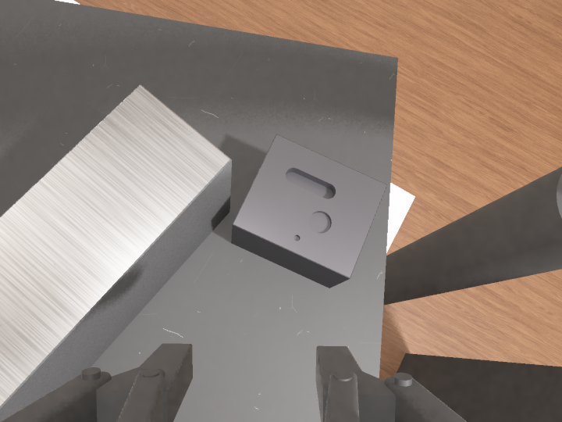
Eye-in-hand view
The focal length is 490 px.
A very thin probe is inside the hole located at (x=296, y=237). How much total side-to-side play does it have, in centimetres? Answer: About 0.4 cm
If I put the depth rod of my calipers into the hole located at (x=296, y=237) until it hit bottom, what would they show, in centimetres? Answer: About 0.4 cm
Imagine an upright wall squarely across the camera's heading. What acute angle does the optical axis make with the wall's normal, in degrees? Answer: About 74°
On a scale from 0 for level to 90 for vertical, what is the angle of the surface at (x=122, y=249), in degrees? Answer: About 0°
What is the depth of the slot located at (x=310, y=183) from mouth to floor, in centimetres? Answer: About 0.9 cm
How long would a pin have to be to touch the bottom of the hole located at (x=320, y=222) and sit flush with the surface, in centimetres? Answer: About 0.4 cm
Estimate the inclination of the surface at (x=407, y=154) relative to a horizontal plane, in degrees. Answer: About 0°
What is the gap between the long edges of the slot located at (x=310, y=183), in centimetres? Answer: About 1.1 cm
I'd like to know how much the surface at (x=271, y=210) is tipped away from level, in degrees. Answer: About 0°
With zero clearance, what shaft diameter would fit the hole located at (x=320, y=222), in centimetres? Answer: About 1.6 cm
